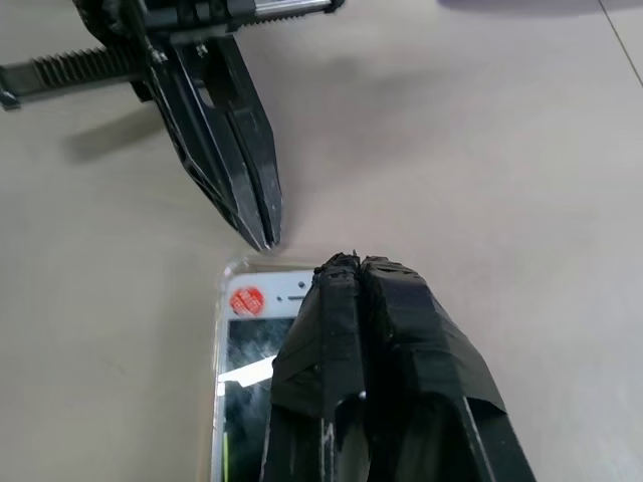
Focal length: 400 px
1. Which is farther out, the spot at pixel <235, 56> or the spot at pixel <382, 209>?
The spot at pixel <382, 209>.
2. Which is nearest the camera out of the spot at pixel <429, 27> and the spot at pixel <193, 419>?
The spot at pixel <193, 419>.
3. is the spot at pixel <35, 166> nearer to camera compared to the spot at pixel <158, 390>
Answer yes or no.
No.
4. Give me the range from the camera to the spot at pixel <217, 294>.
0.143 meters.
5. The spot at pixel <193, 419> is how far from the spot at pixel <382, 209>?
0.103 meters.
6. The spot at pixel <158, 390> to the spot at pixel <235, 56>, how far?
0.117 meters.
